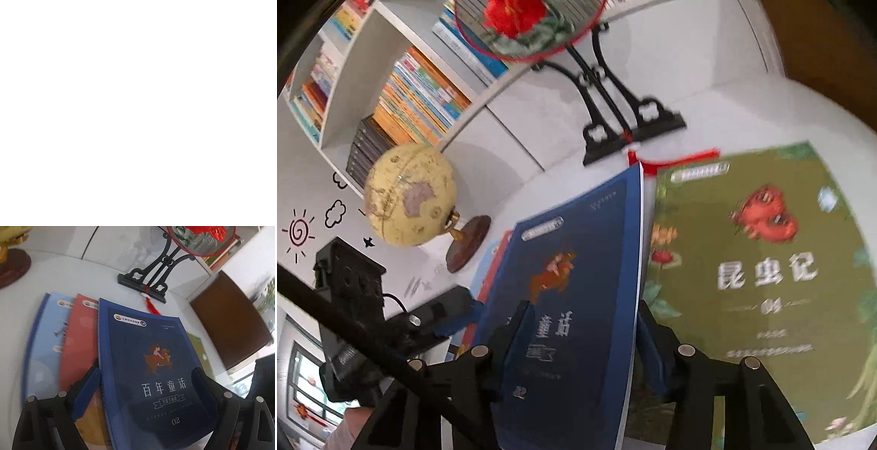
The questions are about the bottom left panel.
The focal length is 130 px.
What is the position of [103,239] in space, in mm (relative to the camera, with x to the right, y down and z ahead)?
(-88, -241, 232)

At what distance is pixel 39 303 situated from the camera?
137 mm

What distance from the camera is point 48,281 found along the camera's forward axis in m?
0.164

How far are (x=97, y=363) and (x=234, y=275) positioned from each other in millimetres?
738

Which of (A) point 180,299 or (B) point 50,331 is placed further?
(A) point 180,299

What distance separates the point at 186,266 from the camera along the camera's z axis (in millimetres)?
375

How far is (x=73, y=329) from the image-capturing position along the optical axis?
0.130 metres

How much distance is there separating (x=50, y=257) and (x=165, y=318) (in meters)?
0.297

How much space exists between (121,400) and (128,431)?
0.033 metres

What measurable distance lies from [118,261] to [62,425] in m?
0.368

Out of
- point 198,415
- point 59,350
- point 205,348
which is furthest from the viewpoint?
point 205,348

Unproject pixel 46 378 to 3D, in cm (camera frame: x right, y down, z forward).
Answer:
(-8.4, 3.7, 8.9)

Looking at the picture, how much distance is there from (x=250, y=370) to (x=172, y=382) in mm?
1842

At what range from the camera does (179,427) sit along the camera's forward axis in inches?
4.51

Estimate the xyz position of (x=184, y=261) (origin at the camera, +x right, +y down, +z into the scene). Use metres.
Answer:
(0.160, -0.266, 0.352)

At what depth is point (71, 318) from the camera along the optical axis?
0.446ft

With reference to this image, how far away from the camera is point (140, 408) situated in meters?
0.116

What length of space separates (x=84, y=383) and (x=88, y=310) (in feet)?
0.346

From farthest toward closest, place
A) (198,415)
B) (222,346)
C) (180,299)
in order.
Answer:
(180,299)
(222,346)
(198,415)

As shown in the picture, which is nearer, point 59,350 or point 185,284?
point 59,350

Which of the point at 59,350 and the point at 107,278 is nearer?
the point at 59,350

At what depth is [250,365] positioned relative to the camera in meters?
1.162

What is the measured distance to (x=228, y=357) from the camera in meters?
0.400
